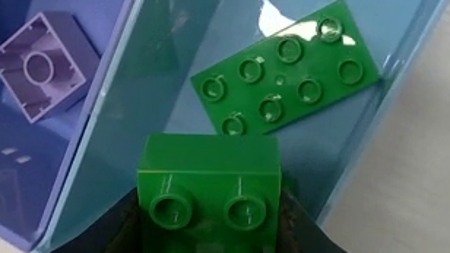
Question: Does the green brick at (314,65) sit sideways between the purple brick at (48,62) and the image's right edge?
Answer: yes

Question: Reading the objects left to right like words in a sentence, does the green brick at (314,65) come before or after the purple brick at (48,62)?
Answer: after

